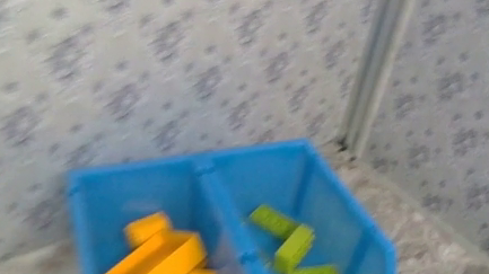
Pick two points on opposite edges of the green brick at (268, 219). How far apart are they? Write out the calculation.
Actual size ≈ 6.0 cm
Opposite edges: (254, 211), (292, 232)
Size in the image = √((292 - 254)² + (232 - 211)²) = 43 px
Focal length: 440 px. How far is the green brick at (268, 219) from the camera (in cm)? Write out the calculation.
Distance = focal length · actual size / size in the image = 440 · 6.0 / 43 = 61.4 cm
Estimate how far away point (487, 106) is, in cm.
61.9
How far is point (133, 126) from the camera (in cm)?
54.6
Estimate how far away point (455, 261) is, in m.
0.607
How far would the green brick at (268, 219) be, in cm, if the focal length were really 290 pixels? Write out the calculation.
Distance = focal length · actual size / size in the image = 290 · 6.0 / 43 = 40.5 cm
